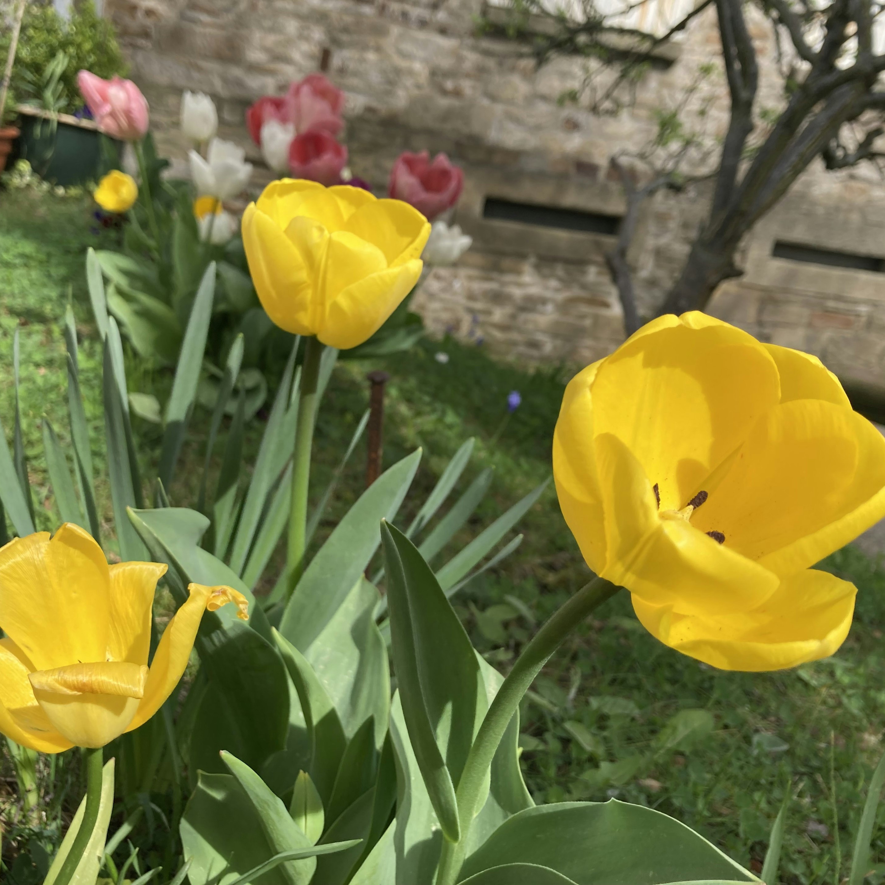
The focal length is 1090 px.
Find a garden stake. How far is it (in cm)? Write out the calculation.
Position in the image: (375, 426)
Endpoints: (371, 485), (378, 369)
Span in the image = sqrt((378 - 371)^2 + (485 - 369)^2) = 116 px
True span ≈ 11.9 cm
Depth = focal length * true span / span in the image = 1090 * 11.9 / 116 = 111.8 cm
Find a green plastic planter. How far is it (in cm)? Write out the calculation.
Position in the image: (60, 147)
Endpoints: (17, 125), (106, 170)
Span in the image = sqrt((106 - 17)^2 + (170 - 125)^2) = 100 px
True span ≈ 30.8 cm
Depth = focal length * true span / span in the image = 1090 * 30.8 / 100 = 335.7 cm
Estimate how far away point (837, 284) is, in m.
3.611
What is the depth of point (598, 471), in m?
0.558
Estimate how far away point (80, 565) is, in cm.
65.0
